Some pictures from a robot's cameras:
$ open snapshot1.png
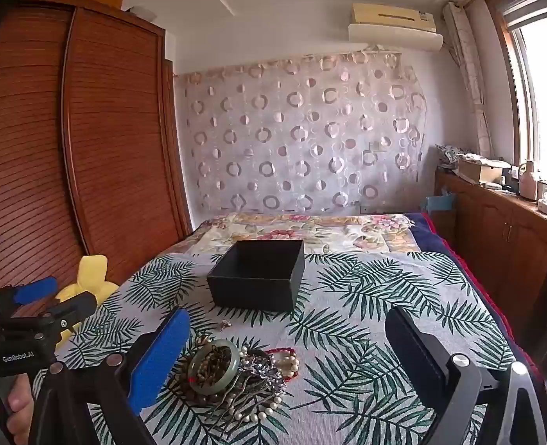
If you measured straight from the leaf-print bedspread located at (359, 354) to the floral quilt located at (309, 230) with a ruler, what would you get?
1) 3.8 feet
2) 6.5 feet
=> 1
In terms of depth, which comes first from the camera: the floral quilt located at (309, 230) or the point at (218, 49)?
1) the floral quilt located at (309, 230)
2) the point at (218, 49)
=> 1
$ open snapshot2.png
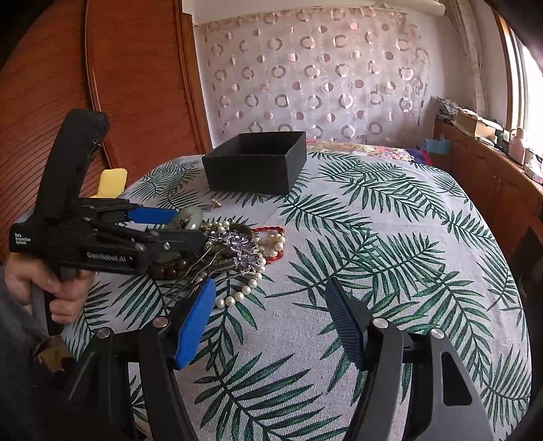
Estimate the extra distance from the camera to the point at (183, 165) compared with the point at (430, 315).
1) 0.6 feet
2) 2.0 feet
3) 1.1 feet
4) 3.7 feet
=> 3
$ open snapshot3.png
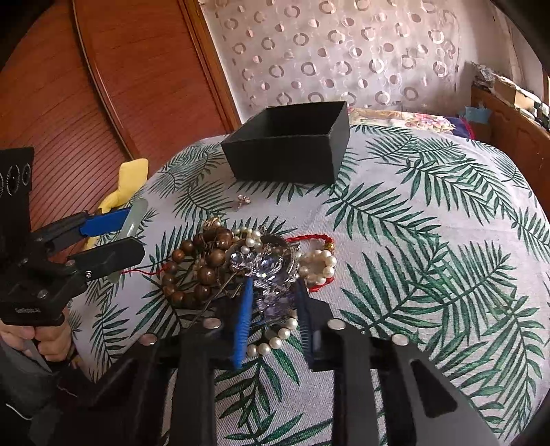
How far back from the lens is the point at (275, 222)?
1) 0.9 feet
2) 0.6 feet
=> 2
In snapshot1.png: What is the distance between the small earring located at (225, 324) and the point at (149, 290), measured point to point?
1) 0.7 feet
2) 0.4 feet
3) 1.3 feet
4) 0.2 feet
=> 1
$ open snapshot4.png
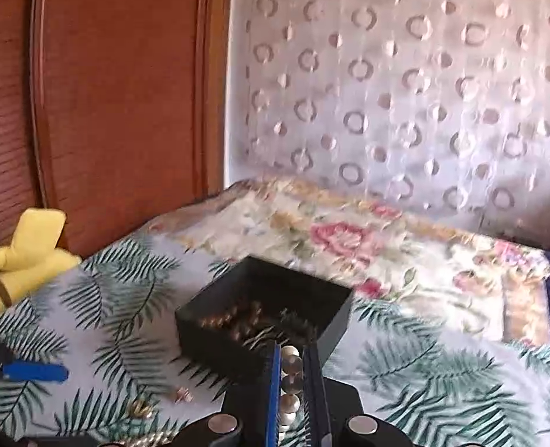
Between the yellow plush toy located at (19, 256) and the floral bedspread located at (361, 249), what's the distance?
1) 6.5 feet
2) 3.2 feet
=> 2
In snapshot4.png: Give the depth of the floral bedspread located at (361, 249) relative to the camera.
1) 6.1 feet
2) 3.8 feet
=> 2
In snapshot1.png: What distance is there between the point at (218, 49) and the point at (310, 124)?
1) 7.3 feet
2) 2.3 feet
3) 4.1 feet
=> 3
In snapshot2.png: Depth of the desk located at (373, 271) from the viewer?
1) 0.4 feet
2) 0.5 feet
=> 2
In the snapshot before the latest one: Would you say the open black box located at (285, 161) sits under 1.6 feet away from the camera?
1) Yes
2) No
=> 1
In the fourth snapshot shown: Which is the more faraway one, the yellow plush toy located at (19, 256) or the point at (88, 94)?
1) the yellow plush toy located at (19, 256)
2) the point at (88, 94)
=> 2
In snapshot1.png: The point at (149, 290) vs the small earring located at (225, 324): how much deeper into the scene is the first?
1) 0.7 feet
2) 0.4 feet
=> 2
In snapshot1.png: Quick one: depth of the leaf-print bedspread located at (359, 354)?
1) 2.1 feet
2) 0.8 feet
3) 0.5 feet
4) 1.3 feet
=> 2
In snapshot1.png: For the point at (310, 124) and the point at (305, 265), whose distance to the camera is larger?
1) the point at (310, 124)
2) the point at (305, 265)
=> 1
